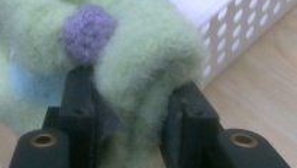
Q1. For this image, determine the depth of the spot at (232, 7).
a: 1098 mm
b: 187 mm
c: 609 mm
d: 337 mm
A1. b

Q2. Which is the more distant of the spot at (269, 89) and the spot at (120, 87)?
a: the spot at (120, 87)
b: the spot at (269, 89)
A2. b

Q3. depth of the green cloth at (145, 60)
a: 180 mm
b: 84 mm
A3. b

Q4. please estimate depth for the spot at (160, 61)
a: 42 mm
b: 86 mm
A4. b

